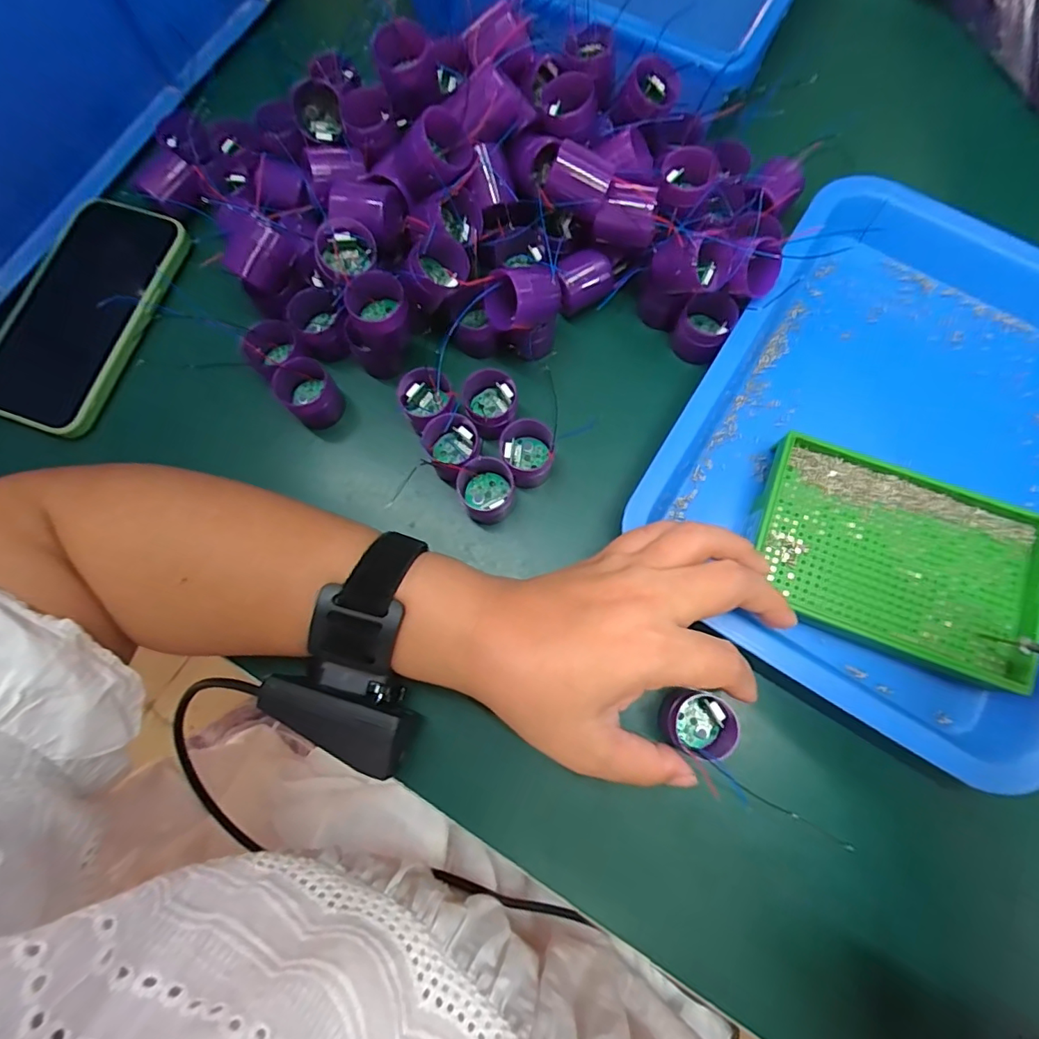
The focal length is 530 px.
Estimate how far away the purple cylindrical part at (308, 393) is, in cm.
29.5
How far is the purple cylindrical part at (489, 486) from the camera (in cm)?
28.2
